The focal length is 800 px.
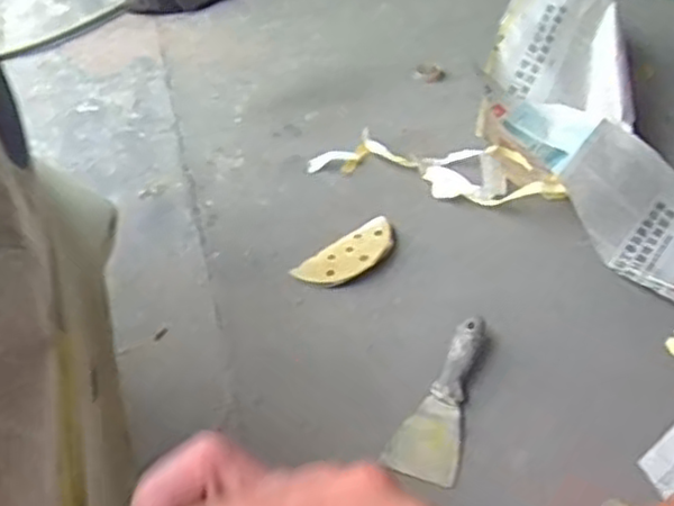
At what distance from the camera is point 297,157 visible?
3.678ft

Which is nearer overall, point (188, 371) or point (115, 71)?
point (188, 371)

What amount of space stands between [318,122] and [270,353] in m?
0.405

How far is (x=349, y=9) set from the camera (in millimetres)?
1343

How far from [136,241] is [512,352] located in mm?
495

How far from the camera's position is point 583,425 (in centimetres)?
81.6

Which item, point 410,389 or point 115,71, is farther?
point 115,71

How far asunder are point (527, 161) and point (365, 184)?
0.708 feet

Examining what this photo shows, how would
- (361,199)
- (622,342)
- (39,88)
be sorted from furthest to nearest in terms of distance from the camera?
1. (39,88)
2. (361,199)
3. (622,342)

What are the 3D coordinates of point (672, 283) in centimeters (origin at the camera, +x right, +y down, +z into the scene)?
(39.5, 3.6, 93.0)

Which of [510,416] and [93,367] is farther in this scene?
[510,416]

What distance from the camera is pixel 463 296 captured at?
0.935 metres

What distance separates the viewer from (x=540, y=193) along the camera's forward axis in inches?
39.24

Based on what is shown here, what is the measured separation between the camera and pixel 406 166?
109.3 centimetres

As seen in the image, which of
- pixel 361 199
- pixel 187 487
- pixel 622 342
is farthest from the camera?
pixel 361 199

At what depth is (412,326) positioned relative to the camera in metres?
0.924

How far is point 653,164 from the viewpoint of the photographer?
1005 mm

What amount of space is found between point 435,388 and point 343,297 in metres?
0.177

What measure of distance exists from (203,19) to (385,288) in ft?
2.288

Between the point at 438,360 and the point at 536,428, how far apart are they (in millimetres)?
136

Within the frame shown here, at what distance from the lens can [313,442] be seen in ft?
2.697

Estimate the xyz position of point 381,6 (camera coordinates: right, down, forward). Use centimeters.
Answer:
(7.4, -40.9, 132.2)

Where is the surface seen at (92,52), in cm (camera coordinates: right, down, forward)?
(-40.7, -33.4, 134.2)
